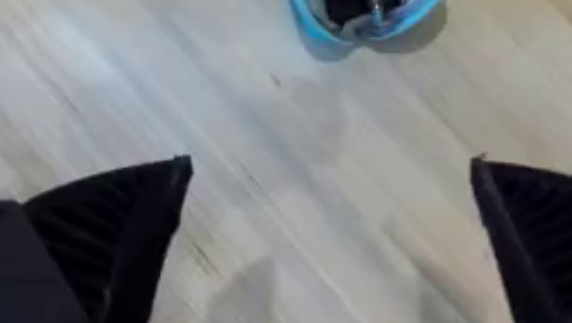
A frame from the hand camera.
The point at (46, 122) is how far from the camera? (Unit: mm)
Looks like 474 millimeters.
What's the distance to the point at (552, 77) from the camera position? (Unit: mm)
It's about 481 millimeters away.
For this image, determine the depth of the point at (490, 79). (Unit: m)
I'd say 0.481 meters.
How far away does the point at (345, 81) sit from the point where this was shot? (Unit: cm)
48.0 centimeters.
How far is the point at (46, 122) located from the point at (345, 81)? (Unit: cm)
Roughly 22.5 centimeters.
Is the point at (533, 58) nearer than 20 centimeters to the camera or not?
no
